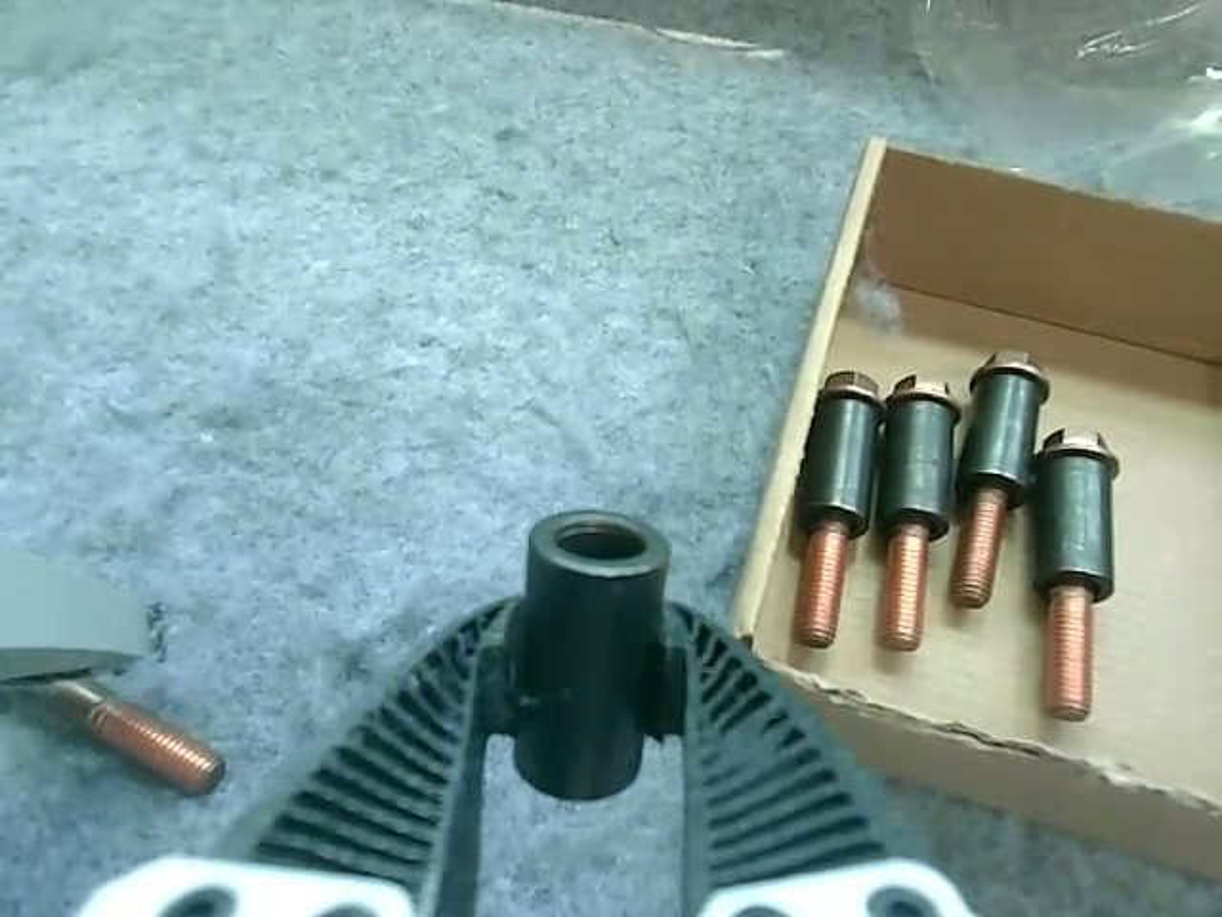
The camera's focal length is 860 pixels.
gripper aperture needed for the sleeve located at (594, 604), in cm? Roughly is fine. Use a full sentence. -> The sleeve located at (594, 604) is roughly 2 centimeters across.
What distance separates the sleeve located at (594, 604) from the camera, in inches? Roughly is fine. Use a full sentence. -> Relative to the camera, the sleeve located at (594, 604) sits at a depth of 4 inches.
